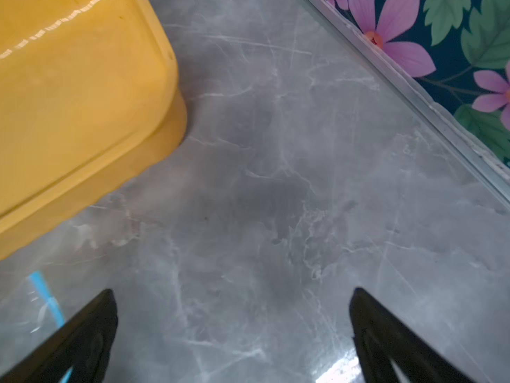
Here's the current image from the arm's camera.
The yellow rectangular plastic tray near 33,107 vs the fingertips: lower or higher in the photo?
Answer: Higher
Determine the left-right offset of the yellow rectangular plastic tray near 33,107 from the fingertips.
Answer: Left: 22.7 cm
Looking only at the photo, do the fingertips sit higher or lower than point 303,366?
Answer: Higher
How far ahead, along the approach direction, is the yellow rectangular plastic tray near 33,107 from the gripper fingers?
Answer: 20.6 cm
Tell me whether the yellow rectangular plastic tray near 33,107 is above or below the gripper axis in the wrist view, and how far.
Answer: Up: 2.6 cm
